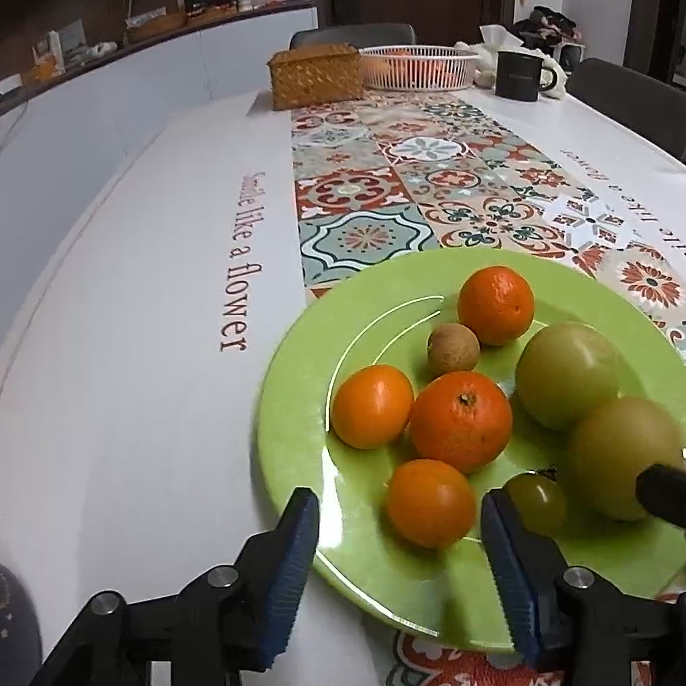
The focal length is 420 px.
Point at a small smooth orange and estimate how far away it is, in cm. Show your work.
Location: (430, 501)
Endpoints: (421, 548), (440, 461)
Apparent size = sqrt((440 - 421)^2 + (548 - 461)^2) = 89 px
Actual size: about 3.2 cm
Depth = focal length * actual size / apparent size = 420 * 3.2 / 89 = 15.1 cm
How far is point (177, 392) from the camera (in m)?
0.209
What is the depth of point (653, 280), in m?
0.267
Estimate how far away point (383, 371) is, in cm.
17.0
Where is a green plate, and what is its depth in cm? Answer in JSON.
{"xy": [297, 400], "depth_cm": 18.1}
